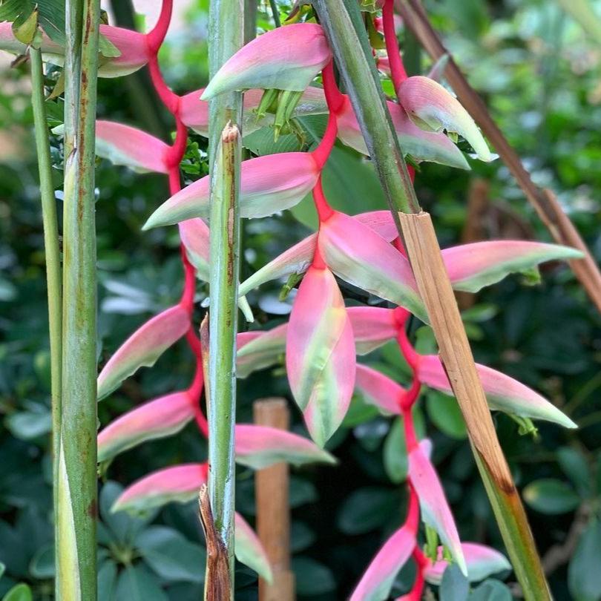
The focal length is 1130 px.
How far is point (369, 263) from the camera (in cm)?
87.4
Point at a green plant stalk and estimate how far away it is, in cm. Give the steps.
Location: (51, 255)
Opposite edges: (40, 51), (55, 544)
Size in the image = sqrt((55 - 40)^2 + (544 - 51)^2) = 493 px
Actual size ≈ 40.2 cm
Distance from the camera = focal length * actual size / size in the image = 1130 * 40.2 / 493 = 92.1 cm
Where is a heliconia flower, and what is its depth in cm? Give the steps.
Location: (320, 354)
Opposite edges: (317, 268), (323, 444)
Size in the image = sqrt((323 - 317)^2 + (444 - 268)^2) = 176 px
Actual size ≈ 13.8 cm
Distance from the camera = focal length * actual size / size in the image = 1130 * 13.8 / 176 = 88.6 cm
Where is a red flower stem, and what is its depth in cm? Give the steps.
Location: (334, 110)
Opposite edges: (322, 168), (332, 61)
Size in the image = sqrt((332 - 322)^2 + (168 - 61)^2) = 107 px
Actual size ≈ 8.6 cm
Distance from the camera = focal length * actual size / size in the image = 1130 * 8.6 / 107 = 90.8 cm
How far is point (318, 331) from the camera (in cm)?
87.8
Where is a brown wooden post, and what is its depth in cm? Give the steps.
Location: (274, 507)
Opposite edges: (269, 399), (278, 599)
Size in the image = sqrt((278 - 269)^2 + (599 - 399)^2) = 200 px
Actual size ≈ 25.0 cm
Distance from the camera = focal length * actual size / size in the image = 1130 * 25.0 / 200 = 141.2 cm
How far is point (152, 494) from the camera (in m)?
1.12
